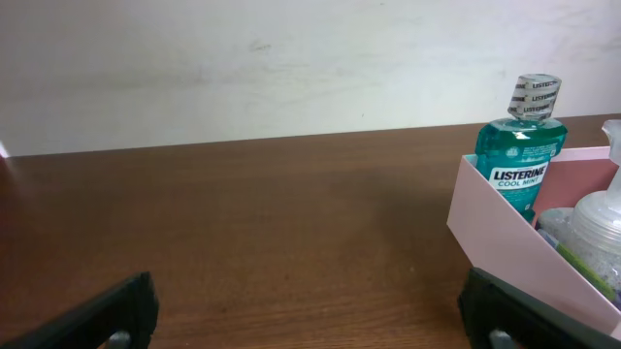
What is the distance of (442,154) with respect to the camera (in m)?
0.532

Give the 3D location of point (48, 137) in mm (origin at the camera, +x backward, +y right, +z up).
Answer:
(-603, -510, 74)

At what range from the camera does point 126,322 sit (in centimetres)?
8.0

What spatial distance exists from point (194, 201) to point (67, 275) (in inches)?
6.48

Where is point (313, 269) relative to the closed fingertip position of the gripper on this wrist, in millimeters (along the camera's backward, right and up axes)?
(-230, 4, -64)

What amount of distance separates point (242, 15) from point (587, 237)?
53.3cm

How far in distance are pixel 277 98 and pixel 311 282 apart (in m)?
0.383

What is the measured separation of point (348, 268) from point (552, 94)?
0.241 metres

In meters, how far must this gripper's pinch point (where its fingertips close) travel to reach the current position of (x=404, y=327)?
0.210

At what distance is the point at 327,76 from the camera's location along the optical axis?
1.899 ft

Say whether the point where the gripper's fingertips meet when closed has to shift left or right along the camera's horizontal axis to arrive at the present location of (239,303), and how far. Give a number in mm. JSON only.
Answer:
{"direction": "left", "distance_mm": 67}

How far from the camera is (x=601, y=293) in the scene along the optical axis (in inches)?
7.11

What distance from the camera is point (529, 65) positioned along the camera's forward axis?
1.929 feet

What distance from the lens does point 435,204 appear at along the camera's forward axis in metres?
0.413

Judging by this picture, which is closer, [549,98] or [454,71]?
[549,98]

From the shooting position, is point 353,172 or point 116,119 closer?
point 353,172

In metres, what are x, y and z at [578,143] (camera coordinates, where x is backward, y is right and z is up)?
(-0.539, 0.463, 0.054)

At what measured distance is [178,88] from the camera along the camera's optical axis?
1.880ft

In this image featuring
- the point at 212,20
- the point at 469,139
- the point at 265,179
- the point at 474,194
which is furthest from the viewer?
the point at 469,139

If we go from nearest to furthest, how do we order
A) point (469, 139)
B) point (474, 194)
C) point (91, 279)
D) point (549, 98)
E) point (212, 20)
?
1. point (549, 98)
2. point (474, 194)
3. point (91, 279)
4. point (212, 20)
5. point (469, 139)

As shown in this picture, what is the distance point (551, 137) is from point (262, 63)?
0.446 m

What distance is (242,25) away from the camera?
53.0cm

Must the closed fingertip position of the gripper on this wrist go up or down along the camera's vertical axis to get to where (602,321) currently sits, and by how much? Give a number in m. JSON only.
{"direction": "down", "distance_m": 0.048}

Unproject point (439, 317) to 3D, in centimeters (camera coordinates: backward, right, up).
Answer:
(-27.1, 11.1, -12.3)

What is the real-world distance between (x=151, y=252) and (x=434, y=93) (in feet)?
1.793

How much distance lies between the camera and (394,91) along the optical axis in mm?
600

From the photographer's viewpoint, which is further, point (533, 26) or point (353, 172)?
point (533, 26)
